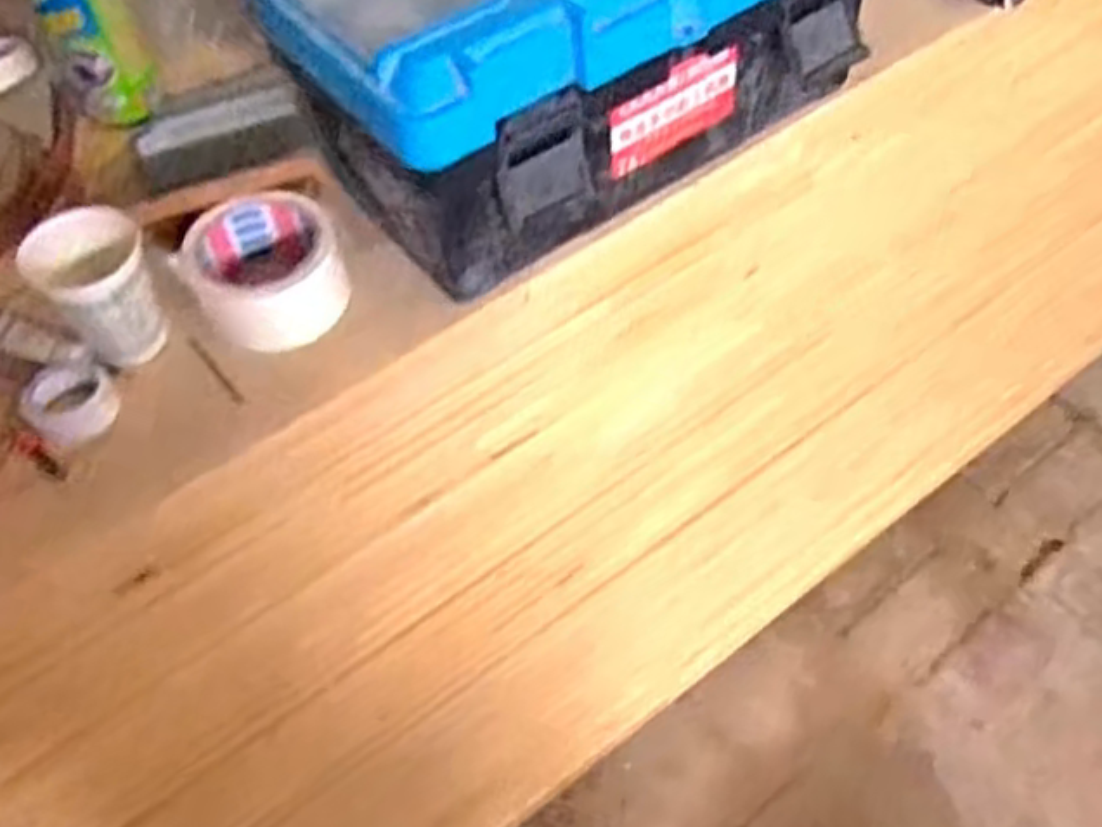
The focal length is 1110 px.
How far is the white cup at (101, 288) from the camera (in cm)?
71.2
